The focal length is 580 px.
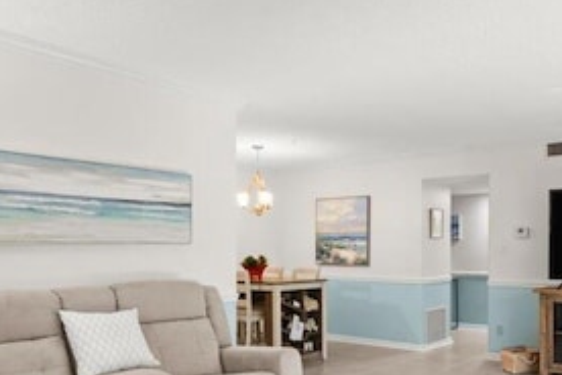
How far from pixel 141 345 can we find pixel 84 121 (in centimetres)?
145

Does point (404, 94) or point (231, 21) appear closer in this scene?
point (231, 21)

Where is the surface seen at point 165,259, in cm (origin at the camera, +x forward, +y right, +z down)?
(428, -76, 53)

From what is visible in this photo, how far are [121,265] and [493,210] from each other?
3.88 metres

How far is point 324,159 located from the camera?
7.33 meters

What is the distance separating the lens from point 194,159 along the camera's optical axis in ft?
14.8

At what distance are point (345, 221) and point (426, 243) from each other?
46.4 inches

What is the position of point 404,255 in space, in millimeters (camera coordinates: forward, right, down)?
(6822, 1498, 821)

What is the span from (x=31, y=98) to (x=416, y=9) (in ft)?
7.37

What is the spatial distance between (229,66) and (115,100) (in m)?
0.78

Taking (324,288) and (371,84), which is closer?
(371,84)

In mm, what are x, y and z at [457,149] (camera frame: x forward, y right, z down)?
(6336, 1973, -417)

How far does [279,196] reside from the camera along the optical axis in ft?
27.2

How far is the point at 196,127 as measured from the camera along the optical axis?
4.55 metres

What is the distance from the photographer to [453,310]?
8333mm

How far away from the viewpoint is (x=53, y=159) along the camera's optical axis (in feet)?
12.5

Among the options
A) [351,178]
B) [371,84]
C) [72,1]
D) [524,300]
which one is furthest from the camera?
[351,178]

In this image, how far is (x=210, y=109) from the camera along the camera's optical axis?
466 centimetres

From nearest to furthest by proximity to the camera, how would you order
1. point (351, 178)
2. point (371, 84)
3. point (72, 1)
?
point (72, 1), point (371, 84), point (351, 178)

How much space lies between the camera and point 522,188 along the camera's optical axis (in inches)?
229

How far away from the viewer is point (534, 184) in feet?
18.7

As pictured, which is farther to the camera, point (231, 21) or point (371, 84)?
point (371, 84)

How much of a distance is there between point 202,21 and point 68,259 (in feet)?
5.40
